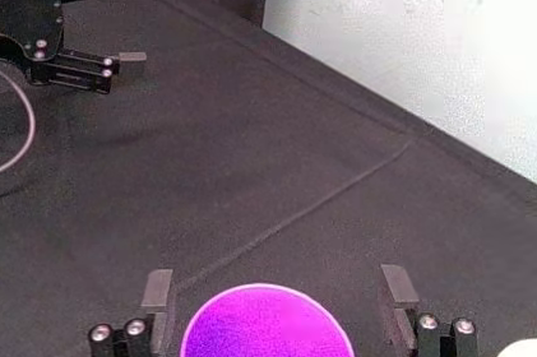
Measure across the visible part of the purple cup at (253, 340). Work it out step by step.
Real size ~ 6.2 cm
Opposite edges: (181, 346), (345, 333)
Size in the image = sqrt((345 - 181)**2 + (346 - 333)**2) = 165 px
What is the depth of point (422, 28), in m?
0.76
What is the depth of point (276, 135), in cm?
45.4
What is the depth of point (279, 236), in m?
0.35
